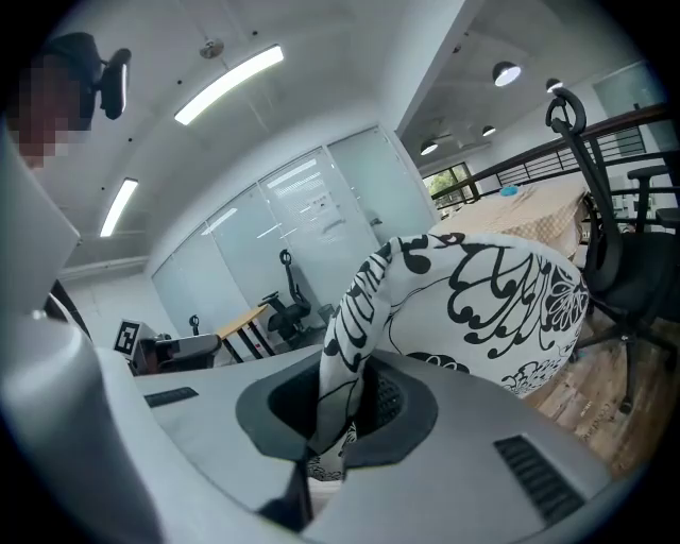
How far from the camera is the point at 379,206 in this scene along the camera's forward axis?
7.373 ft

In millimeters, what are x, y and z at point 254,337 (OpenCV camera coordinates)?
(-1371, 1077, 2277)

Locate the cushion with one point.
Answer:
(478,299)

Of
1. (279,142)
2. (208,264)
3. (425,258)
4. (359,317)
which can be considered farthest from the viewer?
(208,264)

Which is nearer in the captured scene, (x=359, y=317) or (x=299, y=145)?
(x=359, y=317)

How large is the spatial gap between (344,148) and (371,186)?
726 millimetres

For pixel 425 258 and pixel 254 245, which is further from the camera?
pixel 254 245

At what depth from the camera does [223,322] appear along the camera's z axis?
2515 mm

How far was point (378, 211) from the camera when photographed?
2.262 meters

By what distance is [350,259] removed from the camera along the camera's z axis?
232.3cm

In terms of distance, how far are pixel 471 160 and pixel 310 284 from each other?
6.795 metres

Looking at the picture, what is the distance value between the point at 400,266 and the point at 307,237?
7.493 ft

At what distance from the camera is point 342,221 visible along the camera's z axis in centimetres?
223.2

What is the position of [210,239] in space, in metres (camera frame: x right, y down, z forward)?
(-2.200, -0.515, 2.276)

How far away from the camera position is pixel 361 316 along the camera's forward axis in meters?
0.079

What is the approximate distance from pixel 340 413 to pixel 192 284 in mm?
3645

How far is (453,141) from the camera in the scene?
130.94 inches

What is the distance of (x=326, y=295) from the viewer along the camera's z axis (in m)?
2.407
